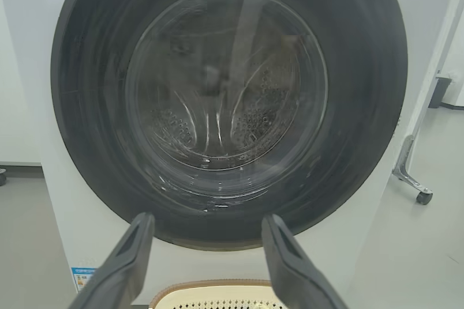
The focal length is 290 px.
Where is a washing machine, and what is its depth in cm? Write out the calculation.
Pixel: (223, 91)
Edge pixels: (38, 141), (401, 141)
Span in pixels = 401 - 38 = 363 px
Real span ≈ 55.7 cm
Distance from the camera = focal length * real span / span in pixels = 290 * 55.7 / 363 = 44.5 cm
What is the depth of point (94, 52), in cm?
35.8
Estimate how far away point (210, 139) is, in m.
0.48
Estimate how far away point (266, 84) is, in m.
0.43
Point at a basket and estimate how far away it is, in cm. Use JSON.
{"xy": [210, 303], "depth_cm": 54.3}
